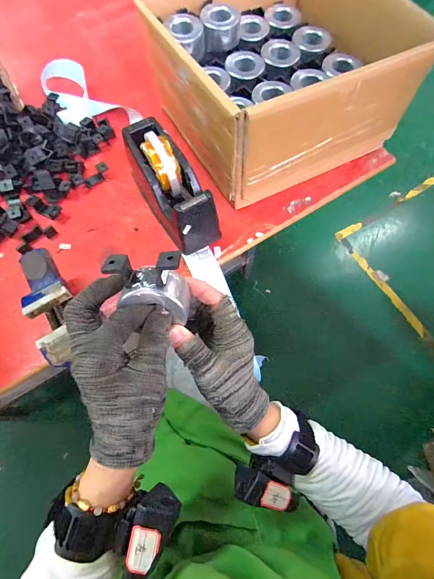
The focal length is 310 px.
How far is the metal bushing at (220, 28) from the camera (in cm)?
48.7
